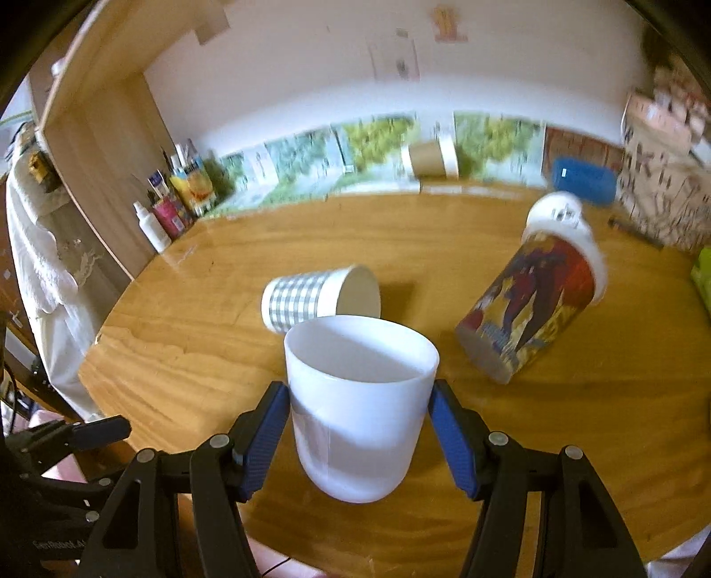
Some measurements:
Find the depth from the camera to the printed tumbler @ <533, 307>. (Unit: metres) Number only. 0.147
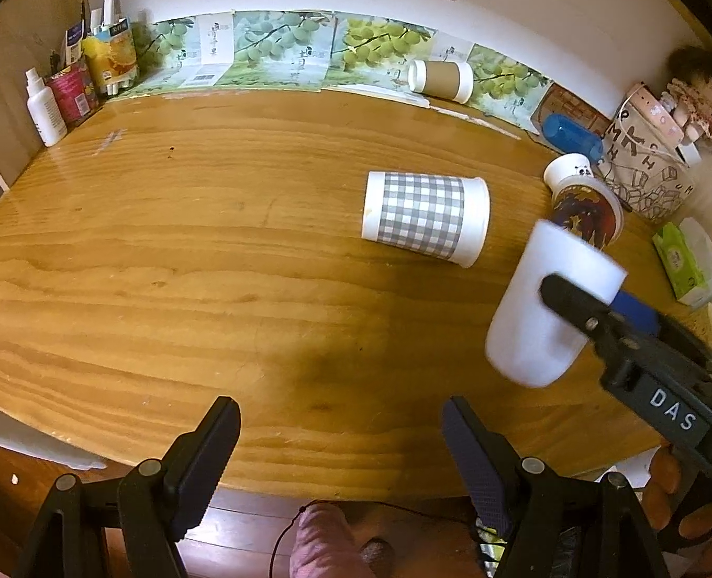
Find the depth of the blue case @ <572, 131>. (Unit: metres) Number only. 0.398
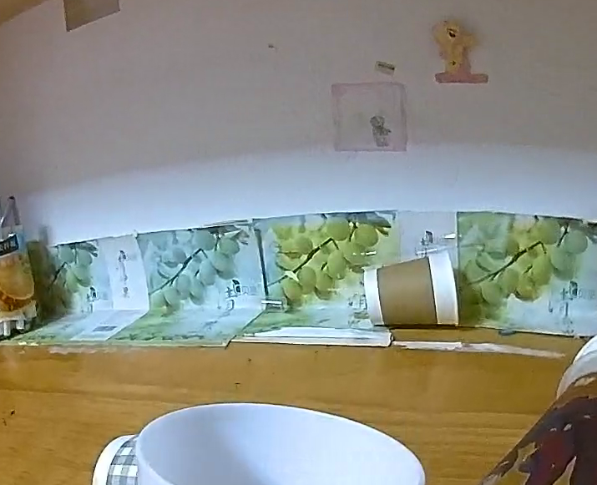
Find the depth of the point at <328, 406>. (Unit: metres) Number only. 0.341
